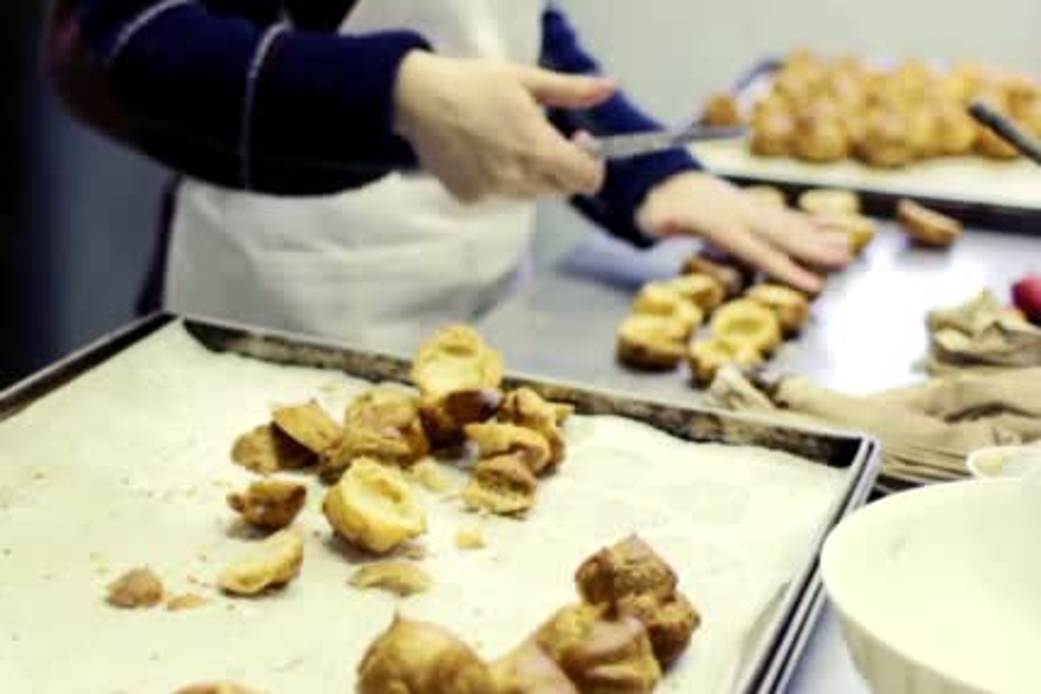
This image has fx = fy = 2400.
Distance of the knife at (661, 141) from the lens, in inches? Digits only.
61.3
